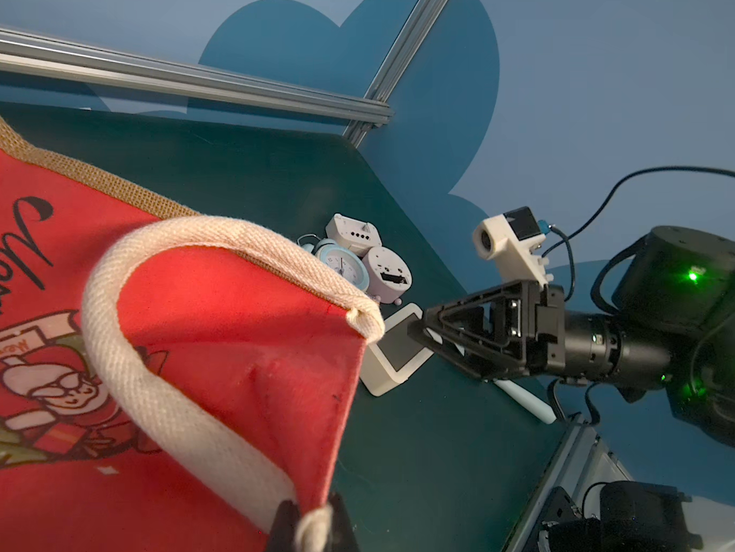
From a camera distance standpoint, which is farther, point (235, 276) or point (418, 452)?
point (418, 452)

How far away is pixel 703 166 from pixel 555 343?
17.40 inches

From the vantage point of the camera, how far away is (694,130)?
0.57 m

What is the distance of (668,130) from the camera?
58.2cm

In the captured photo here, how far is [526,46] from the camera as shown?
65.7 cm

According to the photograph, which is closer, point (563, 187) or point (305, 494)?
point (305, 494)

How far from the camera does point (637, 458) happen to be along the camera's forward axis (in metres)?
0.69

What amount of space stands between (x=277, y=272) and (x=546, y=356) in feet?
0.74

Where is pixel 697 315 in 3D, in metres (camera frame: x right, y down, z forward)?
(0.228, 0.027, 0.297)

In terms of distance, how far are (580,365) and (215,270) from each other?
28.6cm

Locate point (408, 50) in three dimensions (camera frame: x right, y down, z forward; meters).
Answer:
(0.073, -0.414, 0.760)

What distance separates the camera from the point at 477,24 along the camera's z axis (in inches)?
27.33

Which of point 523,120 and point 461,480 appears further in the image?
point 523,120

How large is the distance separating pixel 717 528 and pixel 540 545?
167 mm

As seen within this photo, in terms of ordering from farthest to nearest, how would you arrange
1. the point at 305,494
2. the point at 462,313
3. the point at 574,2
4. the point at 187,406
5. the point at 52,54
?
the point at 574,2
the point at 52,54
the point at 462,313
the point at 187,406
the point at 305,494

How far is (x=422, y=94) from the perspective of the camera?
2.543ft

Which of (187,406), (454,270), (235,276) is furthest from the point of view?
(454,270)

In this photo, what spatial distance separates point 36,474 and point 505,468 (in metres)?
0.54

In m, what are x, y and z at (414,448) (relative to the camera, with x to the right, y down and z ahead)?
(0.053, 0.197, 0.442)

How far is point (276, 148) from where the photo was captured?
2.052 feet

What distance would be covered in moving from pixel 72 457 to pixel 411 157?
77.5cm

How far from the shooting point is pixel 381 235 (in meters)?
0.67

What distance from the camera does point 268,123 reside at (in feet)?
2.22
